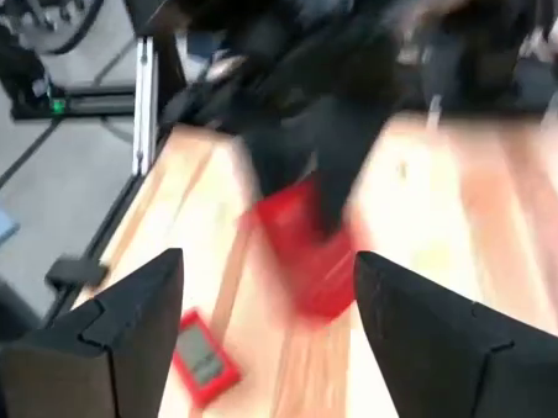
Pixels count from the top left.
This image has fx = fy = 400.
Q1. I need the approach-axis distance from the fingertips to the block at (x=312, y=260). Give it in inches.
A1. Around 2.2 in forward.

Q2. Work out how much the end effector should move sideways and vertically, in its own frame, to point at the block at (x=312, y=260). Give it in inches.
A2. It's 0.9 in right and 1.2 in down in the gripper's frame.

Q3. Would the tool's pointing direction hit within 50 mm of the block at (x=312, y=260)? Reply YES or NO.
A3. YES.

